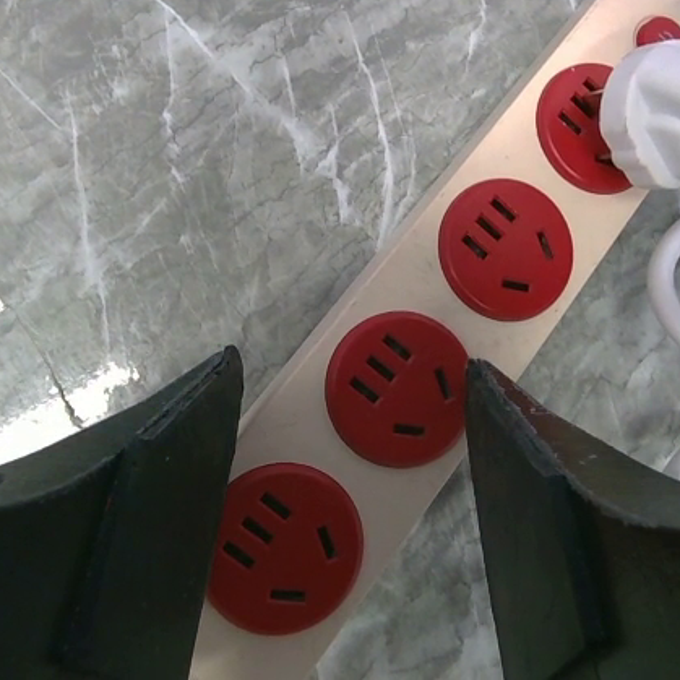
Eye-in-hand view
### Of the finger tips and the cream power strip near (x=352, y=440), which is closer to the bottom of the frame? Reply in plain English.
The cream power strip near (x=352, y=440) is nearer the bottom of the frame than the finger tips.

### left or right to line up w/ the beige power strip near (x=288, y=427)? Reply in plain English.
Measured against the claw, the beige power strip near (x=288, y=427) lies left.

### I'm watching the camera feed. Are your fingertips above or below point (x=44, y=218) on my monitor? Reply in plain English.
The fingertips appear below point (x=44, y=218) in the image.

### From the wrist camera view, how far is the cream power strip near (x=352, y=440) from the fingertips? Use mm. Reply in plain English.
The gap between the jaw tips and the cream power strip near (x=352, y=440) is about 16 mm.

